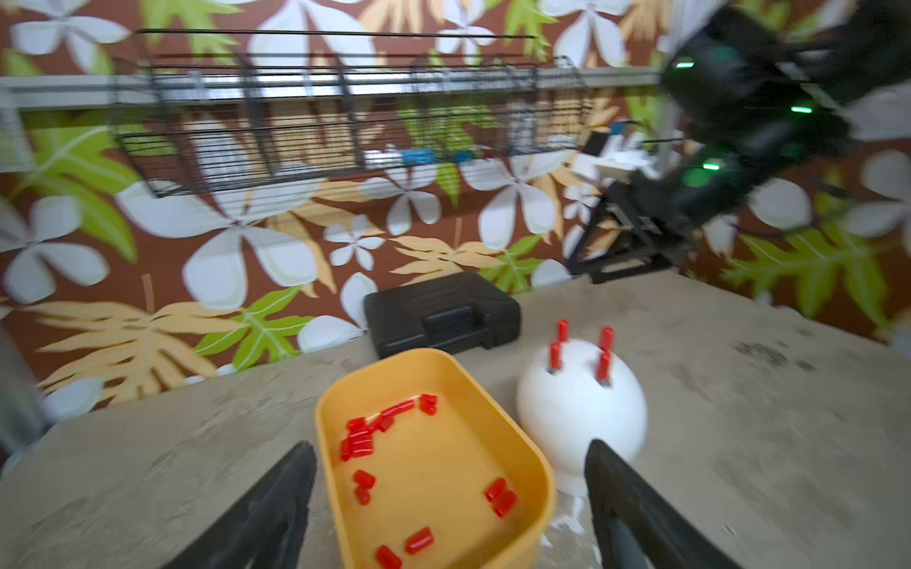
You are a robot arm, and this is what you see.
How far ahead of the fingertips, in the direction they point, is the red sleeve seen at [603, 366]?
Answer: about 146 millimeters
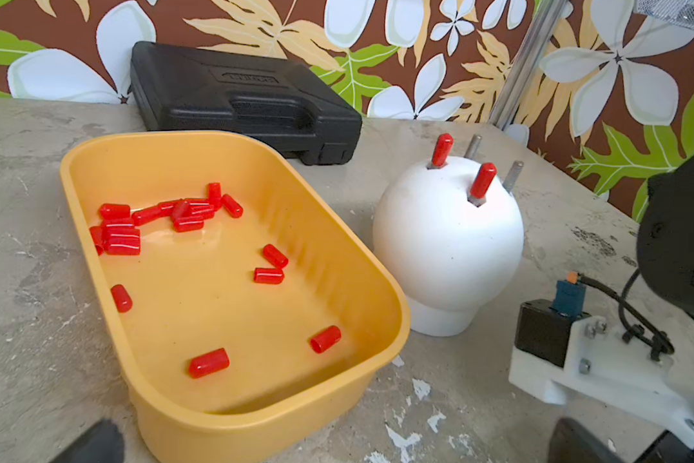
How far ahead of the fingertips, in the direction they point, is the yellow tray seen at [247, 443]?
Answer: about 66 millimeters
